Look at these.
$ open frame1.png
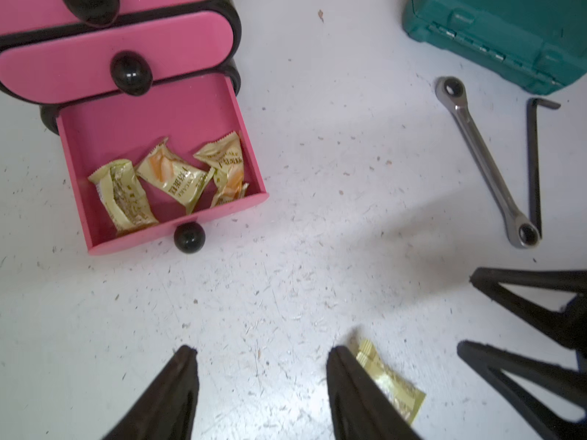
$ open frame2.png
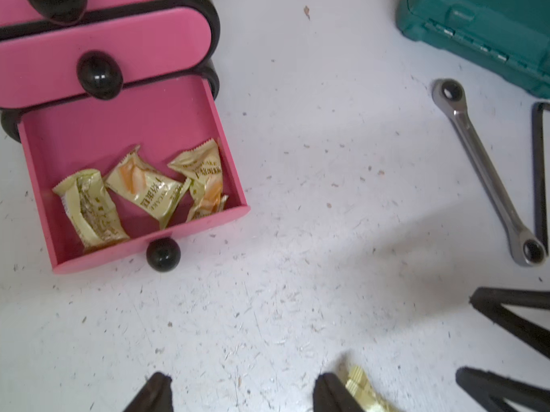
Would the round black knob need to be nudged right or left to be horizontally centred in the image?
right
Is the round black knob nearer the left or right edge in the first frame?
left
